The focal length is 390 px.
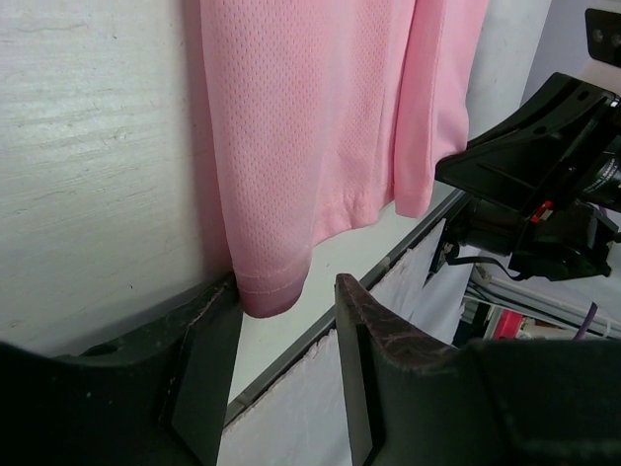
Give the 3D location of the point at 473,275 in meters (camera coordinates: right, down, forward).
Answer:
(0.341, 0.090, 0.816)

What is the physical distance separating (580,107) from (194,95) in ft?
0.916

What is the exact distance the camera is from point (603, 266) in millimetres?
408

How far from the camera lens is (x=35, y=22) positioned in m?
0.073

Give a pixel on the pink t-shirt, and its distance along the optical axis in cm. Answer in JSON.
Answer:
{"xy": [287, 144], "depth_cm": 12.1}

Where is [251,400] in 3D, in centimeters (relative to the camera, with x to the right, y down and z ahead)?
(-3.0, 8.5, 19.3)

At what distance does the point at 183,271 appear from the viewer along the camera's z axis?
4.99 inches

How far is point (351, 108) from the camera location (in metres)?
0.159

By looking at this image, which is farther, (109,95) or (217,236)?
(217,236)

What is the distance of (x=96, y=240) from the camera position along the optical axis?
98mm

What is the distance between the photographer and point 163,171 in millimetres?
108

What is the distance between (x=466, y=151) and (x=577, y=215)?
208 mm

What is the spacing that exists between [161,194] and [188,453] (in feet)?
0.223

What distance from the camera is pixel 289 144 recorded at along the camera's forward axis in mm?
121

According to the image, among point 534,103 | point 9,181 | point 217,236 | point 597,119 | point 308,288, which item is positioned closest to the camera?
point 9,181

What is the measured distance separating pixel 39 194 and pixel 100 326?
42mm

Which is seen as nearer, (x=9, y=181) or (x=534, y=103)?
(x=9, y=181)

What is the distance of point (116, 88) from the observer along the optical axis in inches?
3.54
